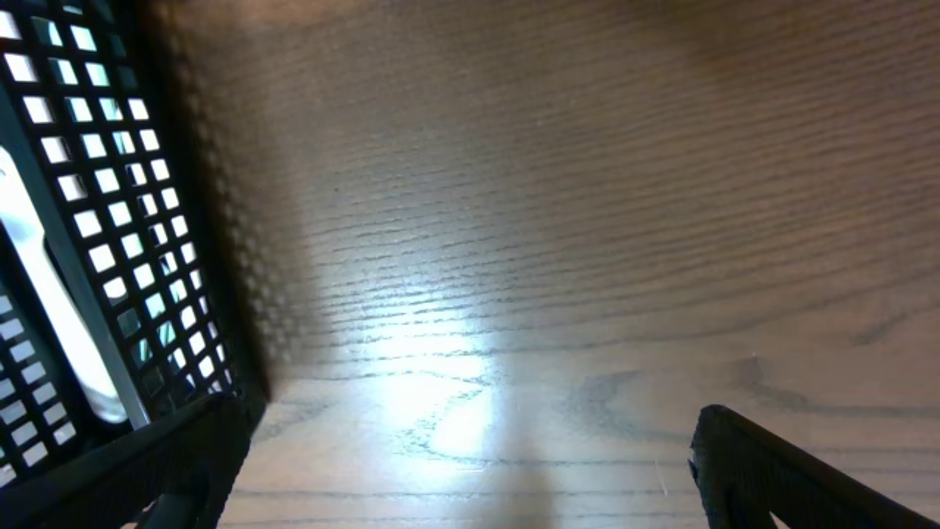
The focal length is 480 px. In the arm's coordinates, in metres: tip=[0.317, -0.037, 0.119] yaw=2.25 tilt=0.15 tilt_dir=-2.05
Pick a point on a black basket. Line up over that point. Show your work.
Black basket: at (96, 152)
Going straight down, the gripper lands at: (484, 254)
Error right in the image ≈ -0.135 m
Error up in the image ≈ 0.050 m
Image right, in the arm's axes = (cos(yaw), sin(yaw)) = (cos(2.25), sin(2.25)) = (-0.628, 0.778)
Image up, in the arm's axes = (-sin(yaw), cos(yaw)) = (-0.778, -0.628)
Move = error right × image right + error up × image up = -0.135 × (-0.628, 0.778) + 0.050 × (-0.778, -0.628) = (0.046, -0.136) m
Goal = tip + move = (0.317, -0.037) + (0.046, -0.136) = (0.363, -0.173) m
Length of the move = √(0.046² + (-0.136)²) = 0.144 m
Lined up already (within 0.02 m)? 0.144 ≥ 0.02, so no
